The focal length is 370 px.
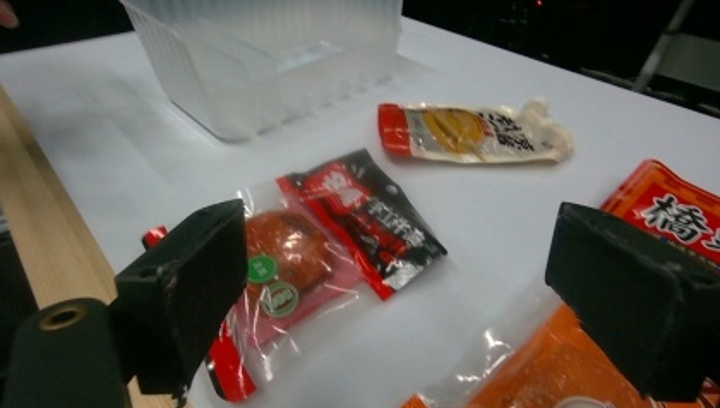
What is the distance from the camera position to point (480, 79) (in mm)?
425

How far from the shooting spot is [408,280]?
209mm

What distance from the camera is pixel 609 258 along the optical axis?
7.5 cm

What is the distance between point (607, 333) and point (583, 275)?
0.013 meters

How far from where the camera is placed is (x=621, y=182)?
29.2 cm

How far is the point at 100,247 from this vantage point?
0.228 meters

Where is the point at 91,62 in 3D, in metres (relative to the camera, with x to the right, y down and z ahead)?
(-0.309, -0.163, 0.425)

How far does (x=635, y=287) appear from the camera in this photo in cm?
7.0

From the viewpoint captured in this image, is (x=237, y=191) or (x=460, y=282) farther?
(x=237, y=191)

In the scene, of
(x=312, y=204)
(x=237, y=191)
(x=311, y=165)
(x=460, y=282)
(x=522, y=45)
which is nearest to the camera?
(x=460, y=282)

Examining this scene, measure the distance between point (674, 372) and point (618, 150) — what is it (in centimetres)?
32.1

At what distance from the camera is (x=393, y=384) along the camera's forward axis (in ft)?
0.569

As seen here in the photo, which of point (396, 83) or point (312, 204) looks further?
point (396, 83)

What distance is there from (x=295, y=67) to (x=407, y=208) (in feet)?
0.515

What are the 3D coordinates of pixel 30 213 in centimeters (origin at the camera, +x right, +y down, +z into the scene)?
(-22.8, 0.7, 25.5)

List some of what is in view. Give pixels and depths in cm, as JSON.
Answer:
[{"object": "orange packet", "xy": [547, 378], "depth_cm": 16.8}]

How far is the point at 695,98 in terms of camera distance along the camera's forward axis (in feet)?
5.380

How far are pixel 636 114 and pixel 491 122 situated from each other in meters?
0.173
